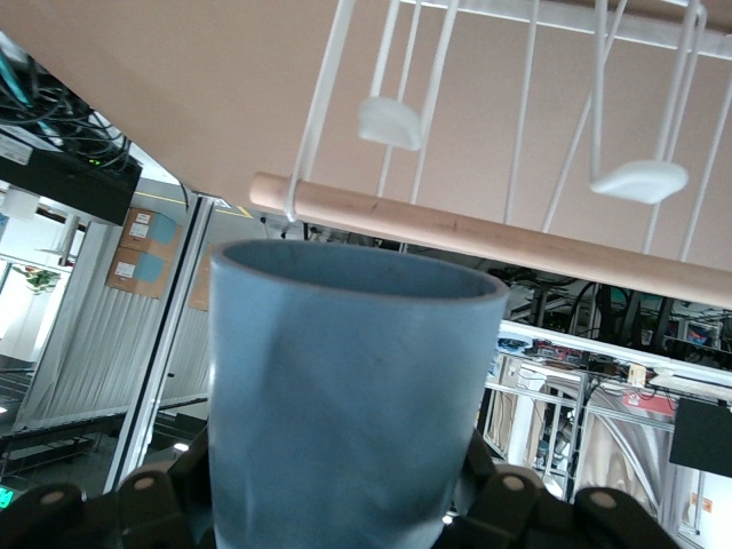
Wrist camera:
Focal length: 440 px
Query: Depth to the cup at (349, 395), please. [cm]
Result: approx. 9.9 centimeters
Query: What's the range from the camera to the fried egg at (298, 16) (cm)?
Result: fried egg not found
